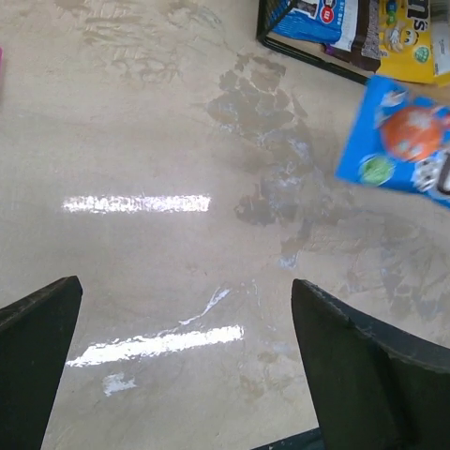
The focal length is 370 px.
Is the blue packet near (410,145) further left than the gripper is? no
If we only count the gripper's forward direction, how far is the yellow packet near (406,35) from the fingertips? Roughly is fine. 29 centimetres
Distance from the jaw tips to the blue packet near (410,145) along the approach axis? Roughly is fine. 9 centimetres
